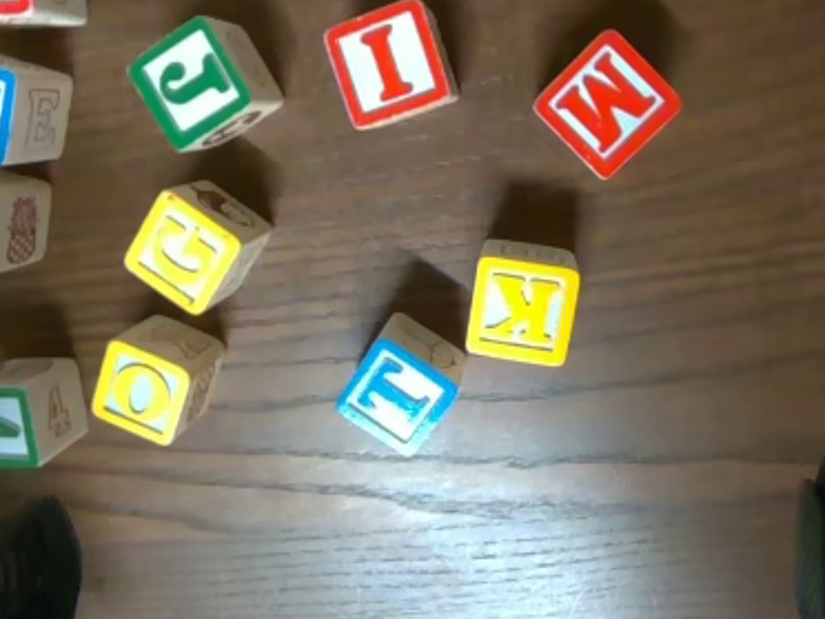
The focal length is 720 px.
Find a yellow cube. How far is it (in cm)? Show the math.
Location: (202, 234)
Endpoints: (162, 294), (229, 197)
Size in pixels = sqrt((229 - 162)^2 + (294 - 197)^2) = 118 px
Real size ≈ 3.8 cm
Depth = focal length * real size / size in pixels = 720 * 3.8 / 118 = 23.2 cm
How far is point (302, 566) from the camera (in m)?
0.280
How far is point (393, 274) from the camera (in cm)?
24.8
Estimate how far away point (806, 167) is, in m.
0.222
